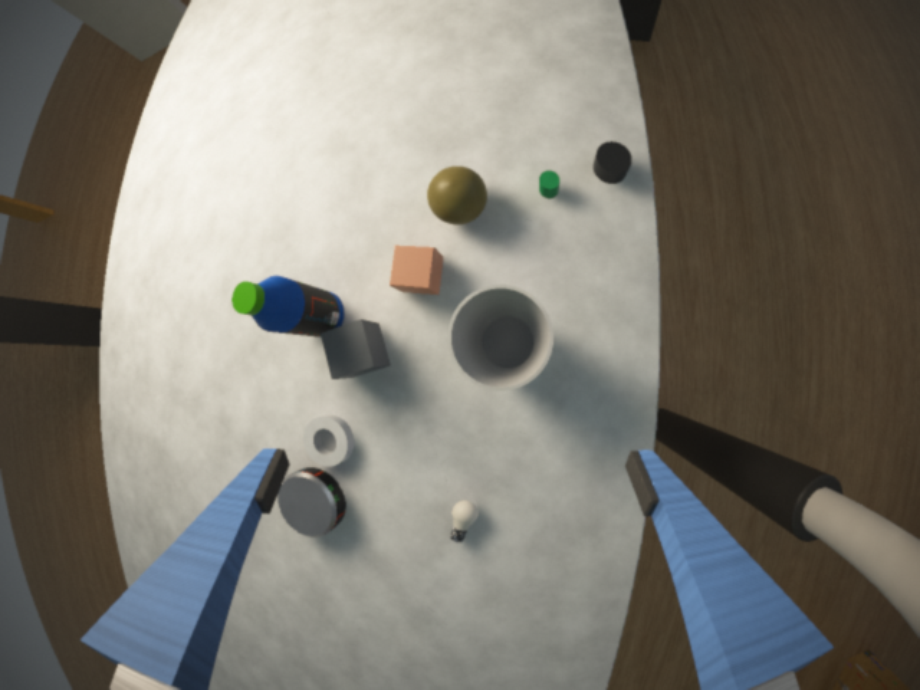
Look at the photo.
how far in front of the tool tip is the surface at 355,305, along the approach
about 366 mm

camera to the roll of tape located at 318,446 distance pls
about 464 mm

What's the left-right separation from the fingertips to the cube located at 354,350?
110 mm to the left

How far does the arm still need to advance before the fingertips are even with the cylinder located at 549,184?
about 373 mm

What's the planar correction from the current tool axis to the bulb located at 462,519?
2 mm to the right / 301 mm down

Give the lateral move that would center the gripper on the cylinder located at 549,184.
94 mm to the right

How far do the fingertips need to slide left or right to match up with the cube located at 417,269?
44 mm to the left

